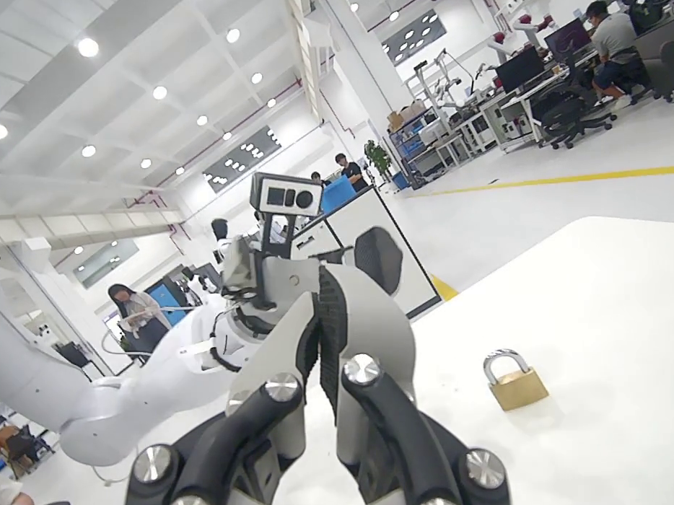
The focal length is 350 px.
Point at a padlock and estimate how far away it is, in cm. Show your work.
Position in the image: (517, 389)
Opposite edges: (492, 391), (530, 367)
Size in pixels = √((530 − 492)² + (391 − 367)²) = 45 px
Physical size ≈ 4.1 cm
Depth = focal length × physical size / size in pixels = 350 × 4.1 / 45 = 31.9 cm
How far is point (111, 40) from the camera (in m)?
3.401
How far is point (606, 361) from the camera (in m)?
0.309
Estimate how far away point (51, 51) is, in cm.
309.1
